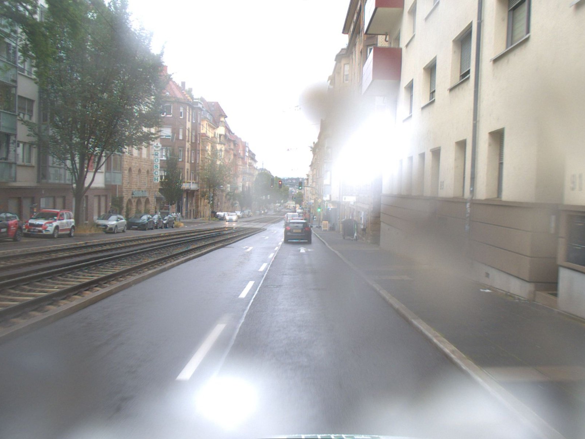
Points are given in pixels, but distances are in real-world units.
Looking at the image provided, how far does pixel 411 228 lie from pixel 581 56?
13214 millimetres

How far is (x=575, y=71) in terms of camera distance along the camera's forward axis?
8965 millimetres

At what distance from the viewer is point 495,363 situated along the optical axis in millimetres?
6065

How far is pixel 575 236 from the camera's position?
351 inches

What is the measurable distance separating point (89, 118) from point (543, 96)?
30.7 meters

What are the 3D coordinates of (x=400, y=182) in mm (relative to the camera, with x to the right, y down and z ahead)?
(4625, -1518, 25259)

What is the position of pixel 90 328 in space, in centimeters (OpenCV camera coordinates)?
(-272, 140, 803)

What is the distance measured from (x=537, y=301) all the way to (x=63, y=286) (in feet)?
32.7

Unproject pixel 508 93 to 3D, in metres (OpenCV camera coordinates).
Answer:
(4.40, -2.46, 11.97)

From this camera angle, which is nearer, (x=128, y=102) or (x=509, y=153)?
(x=509, y=153)

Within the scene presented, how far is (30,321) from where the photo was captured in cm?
880

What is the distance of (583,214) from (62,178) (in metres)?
43.0

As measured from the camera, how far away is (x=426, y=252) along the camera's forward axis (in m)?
19.2

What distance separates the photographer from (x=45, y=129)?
38483 millimetres

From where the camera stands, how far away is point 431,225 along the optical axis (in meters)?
18.7

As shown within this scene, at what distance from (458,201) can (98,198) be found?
46081mm

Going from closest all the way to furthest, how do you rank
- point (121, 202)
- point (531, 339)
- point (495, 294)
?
point (531, 339), point (495, 294), point (121, 202)

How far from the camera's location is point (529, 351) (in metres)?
6.65

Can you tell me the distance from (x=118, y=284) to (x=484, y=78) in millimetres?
9208

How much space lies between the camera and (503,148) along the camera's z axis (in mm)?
12994

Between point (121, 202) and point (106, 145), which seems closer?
point (106, 145)

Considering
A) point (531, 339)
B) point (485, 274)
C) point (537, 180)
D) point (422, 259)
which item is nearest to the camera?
point (531, 339)
